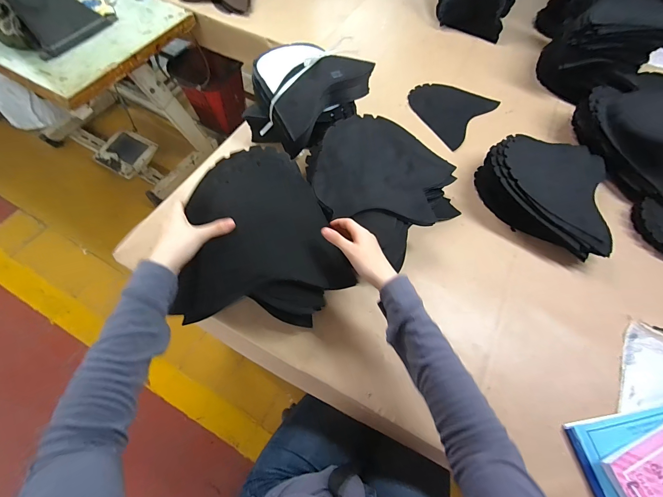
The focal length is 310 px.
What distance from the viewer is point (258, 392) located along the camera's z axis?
1.178 metres

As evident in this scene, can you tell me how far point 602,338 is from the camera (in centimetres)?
58.4

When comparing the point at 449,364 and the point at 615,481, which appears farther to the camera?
the point at 615,481

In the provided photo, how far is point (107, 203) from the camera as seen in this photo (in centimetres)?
145.8

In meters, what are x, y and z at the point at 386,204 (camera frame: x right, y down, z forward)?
(0.102, -0.081, 0.562)

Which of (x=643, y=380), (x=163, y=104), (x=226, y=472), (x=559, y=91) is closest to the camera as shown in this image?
(x=643, y=380)

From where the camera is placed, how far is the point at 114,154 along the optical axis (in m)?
1.548

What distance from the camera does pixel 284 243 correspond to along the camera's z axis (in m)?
0.499

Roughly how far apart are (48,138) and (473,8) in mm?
1971

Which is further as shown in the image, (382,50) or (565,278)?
(382,50)

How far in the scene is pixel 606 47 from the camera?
0.748 m

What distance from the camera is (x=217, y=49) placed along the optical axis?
45.49 inches

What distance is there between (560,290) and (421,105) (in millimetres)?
581

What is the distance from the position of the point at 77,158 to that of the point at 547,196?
6.544ft

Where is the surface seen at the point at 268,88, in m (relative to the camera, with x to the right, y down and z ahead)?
(-0.133, -0.339, 0.646)

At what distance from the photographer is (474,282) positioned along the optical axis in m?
0.620

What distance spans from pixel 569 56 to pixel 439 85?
31.3 centimetres

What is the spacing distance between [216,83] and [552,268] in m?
1.562

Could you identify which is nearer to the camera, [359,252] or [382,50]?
[359,252]

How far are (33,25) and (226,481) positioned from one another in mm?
1485

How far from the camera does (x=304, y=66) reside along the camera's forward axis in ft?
2.123

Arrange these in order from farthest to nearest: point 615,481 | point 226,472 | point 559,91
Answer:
point 226,472 > point 559,91 > point 615,481

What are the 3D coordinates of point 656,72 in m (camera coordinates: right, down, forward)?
(1.016, -0.549, 0.955)
